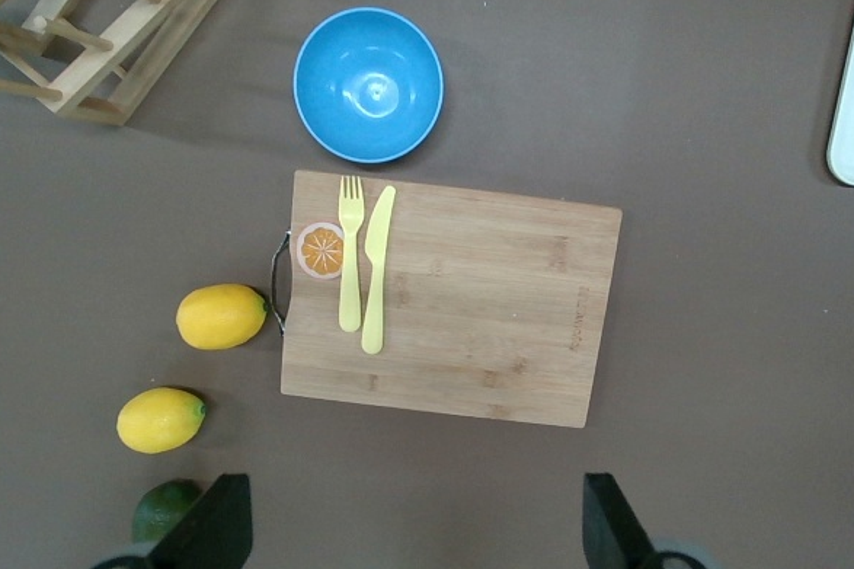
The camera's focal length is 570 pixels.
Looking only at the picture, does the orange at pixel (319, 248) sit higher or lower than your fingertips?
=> In the picture, the orange at pixel (319, 248) appears higher than the fingertips.
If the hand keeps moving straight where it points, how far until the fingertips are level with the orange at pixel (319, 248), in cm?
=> Measured along the approach axis, the fingertips are short of the orange at pixel (319, 248) by 40.8cm.
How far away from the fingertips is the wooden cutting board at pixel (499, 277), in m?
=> The wooden cutting board at pixel (499, 277) sits 0.420m from the gripper's fingertips.
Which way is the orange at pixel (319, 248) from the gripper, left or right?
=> From the hand's current position, the orange at pixel (319, 248) is to the left.
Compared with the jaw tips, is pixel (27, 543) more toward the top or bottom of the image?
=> Pixel (27, 543) is nearer the bottom of the image than the jaw tips.
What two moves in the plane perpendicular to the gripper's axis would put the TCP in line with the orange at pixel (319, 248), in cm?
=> In the gripper frame, pointing the fingers straight at the orange at pixel (319, 248) calls for a shift of 12.6cm left and 5.1cm up.
